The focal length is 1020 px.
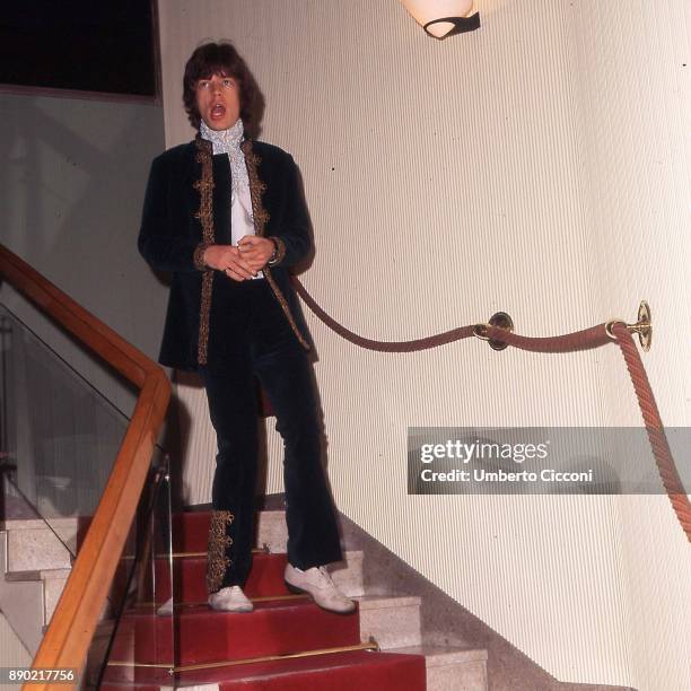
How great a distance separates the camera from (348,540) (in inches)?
128

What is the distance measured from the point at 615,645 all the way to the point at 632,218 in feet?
3.19

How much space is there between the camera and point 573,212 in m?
2.53

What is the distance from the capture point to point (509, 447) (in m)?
2.66

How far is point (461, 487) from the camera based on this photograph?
9.18 ft

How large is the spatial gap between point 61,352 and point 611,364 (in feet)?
5.86

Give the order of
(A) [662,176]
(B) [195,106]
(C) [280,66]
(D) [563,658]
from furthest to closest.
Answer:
(C) [280,66] → (B) [195,106] → (D) [563,658] → (A) [662,176]

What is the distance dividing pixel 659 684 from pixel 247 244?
147cm

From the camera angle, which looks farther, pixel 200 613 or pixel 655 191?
pixel 200 613

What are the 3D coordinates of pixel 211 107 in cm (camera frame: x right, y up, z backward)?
(-38, 68, -292)

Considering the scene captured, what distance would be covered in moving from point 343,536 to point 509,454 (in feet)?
2.73

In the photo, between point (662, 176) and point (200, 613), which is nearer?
point (662, 176)

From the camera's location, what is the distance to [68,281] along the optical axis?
4.24 m

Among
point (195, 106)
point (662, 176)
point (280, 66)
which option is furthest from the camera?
point (280, 66)

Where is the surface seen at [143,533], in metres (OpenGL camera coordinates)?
(-0.42, -0.40, -2.16)

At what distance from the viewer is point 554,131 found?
258 centimetres

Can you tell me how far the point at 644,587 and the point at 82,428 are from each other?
1.38 metres

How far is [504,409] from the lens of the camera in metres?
2.69

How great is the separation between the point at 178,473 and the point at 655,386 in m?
2.59

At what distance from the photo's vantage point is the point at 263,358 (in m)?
2.78

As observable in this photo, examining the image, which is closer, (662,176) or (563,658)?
(662,176)

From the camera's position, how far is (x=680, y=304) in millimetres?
2002

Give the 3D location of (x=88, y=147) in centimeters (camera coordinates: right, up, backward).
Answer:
(-110, 85, -438)
